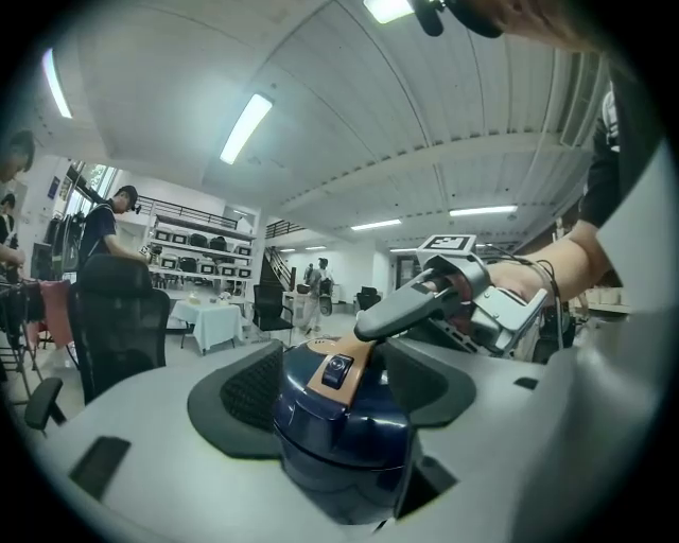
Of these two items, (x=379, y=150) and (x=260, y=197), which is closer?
(x=379, y=150)

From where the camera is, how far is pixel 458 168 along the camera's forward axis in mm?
1814

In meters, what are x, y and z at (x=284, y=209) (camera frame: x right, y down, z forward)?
(-1.249, -1.356, 3.595)

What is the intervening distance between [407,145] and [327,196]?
1682 mm

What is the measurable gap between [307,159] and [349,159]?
63.6 centimetres

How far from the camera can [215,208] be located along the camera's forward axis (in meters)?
6.725

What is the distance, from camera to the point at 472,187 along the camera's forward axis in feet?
6.978

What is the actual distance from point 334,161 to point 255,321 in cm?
266.1

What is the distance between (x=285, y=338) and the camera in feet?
8.522

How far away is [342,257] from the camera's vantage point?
17.539 ft

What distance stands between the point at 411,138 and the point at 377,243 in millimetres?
3524

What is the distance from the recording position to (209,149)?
5.465 ft

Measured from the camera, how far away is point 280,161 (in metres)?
2.167

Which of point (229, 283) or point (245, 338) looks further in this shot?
point (229, 283)

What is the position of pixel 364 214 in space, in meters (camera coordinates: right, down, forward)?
(0.688, -1.314, 3.932)

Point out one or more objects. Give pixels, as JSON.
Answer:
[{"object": "dark button", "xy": [335, 367]}]

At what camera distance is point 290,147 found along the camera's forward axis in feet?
6.182
